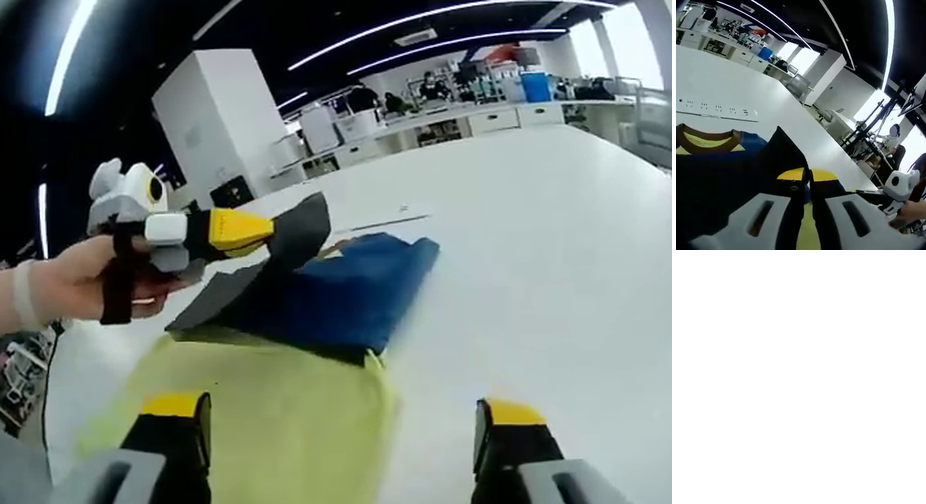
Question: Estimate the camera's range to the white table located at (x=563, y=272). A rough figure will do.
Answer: about 17 cm

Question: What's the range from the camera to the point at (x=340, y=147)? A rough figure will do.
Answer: about 225 cm

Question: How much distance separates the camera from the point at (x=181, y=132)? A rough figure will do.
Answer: about 270 cm

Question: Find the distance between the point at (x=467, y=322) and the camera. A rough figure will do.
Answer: about 18 cm

